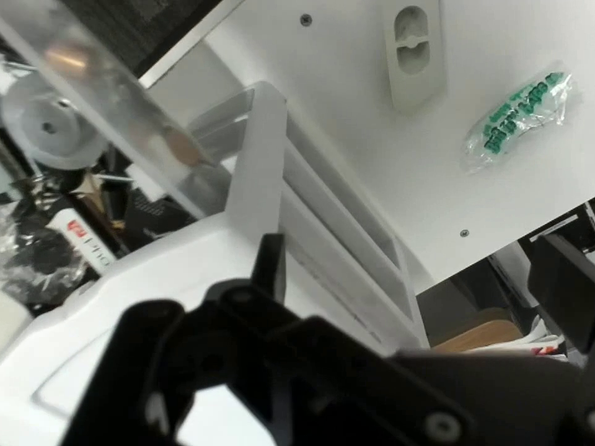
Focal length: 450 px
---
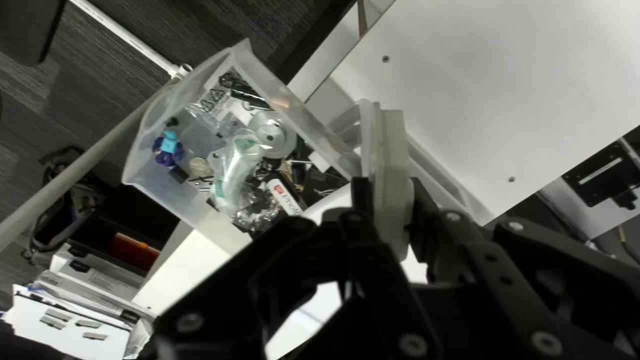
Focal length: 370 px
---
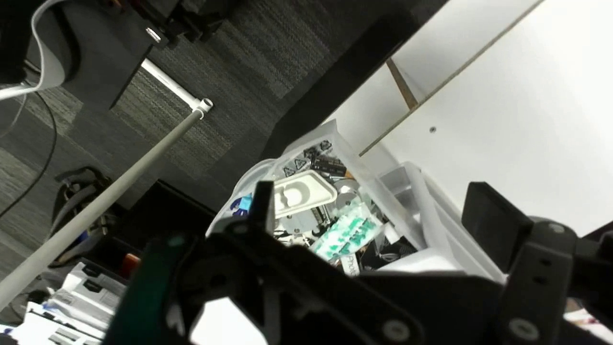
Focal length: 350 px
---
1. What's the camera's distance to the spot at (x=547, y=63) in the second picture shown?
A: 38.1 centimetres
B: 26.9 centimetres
A
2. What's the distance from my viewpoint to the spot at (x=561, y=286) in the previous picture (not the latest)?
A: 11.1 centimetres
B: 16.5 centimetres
A
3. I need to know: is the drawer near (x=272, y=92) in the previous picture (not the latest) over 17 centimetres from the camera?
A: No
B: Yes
B
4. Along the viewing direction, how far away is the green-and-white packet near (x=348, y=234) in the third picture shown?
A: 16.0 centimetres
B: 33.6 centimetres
B
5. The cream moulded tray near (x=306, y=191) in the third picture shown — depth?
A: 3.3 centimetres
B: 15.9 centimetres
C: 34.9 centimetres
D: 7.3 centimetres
C
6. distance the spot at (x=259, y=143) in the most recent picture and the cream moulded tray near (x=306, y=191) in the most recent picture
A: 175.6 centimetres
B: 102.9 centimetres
B
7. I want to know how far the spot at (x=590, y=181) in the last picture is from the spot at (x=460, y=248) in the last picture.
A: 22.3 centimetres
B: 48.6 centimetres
A
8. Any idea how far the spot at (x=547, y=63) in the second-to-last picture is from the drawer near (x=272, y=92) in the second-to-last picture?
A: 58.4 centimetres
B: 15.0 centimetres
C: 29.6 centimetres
C
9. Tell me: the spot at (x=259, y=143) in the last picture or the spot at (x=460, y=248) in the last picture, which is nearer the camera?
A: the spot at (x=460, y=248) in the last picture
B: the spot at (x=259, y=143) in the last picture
A
